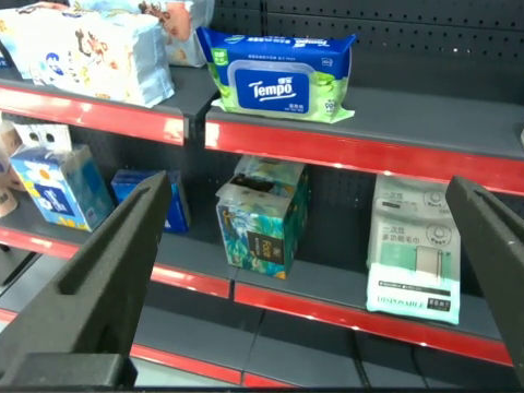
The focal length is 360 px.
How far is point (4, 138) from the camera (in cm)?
77.9
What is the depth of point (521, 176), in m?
0.422
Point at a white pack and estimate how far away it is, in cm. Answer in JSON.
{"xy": [413, 257], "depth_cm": 70.0}
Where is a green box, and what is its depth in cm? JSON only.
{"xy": [261, 224], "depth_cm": 64.4}
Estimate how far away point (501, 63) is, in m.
0.613
